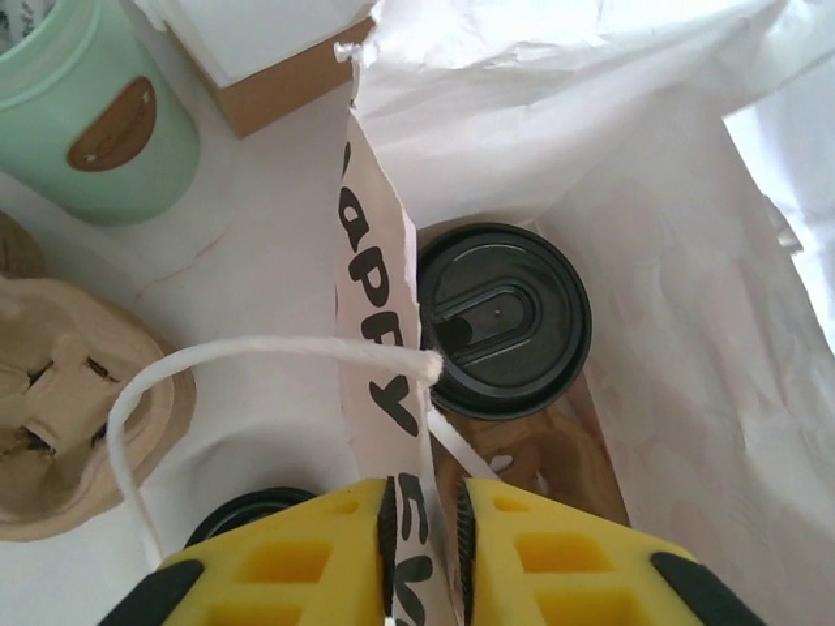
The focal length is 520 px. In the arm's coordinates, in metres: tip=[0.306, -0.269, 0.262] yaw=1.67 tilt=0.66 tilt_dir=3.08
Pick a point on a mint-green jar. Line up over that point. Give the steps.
Mint-green jar: at (97, 133)
Where the gripper would land: (426, 503)
Offset right in the picture ≈ -0.142 m
Offset up in the picture ≈ 0.151 m
Picture right, in the arm's axes = (cos(yaw), sin(yaw)) = (cos(1.67), sin(1.67)) = (-0.099, 0.995)
Picture up, in the arm's axes = (-sin(yaw), cos(yaw)) = (-0.995, -0.099)
Move = offset right × picture right + offset up × picture up = -0.142 × (-0.099, 0.995) + 0.151 × (-0.995, -0.099) = (-0.136, -0.156) m
Goal = tip + move = (0.306, -0.269) + (-0.136, -0.156) = (0.170, -0.425) m
Distance to move = √((-0.136)² + (-0.156)²) = 0.207 m
Lined up already (within 0.02 m)? 0.207 ≥ 0.02, so no
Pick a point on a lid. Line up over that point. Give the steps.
Lid: at (505, 312)
Where the gripper would land: (426, 503)
Offset right in the picture ≈ 0.050 m
Offset up in the picture ≈ 0.059 m
Picture right, in the arm's axes = (cos(yaw), sin(yaw)) = (cos(1.67), sin(1.67)) = (-0.099, 0.995)
Picture up, in the arm's axes = (-sin(yaw), cos(yaw)) = (-0.995, -0.099)
Move = offset right × picture right + offset up × picture up = 0.050 × (-0.099, 0.995) + 0.059 × (-0.995, -0.099) = (-0.064, 0.044) m
Goal = tip + move = (0.306, -0.269) + (-0.064, 0.044) = (0.242, -0.225) m
Distance to move = √((-0.064)² + 0.044²) = 0.078 m
Lined up already (within 0.02 m)? 0.078 ≥ 0.02, so no
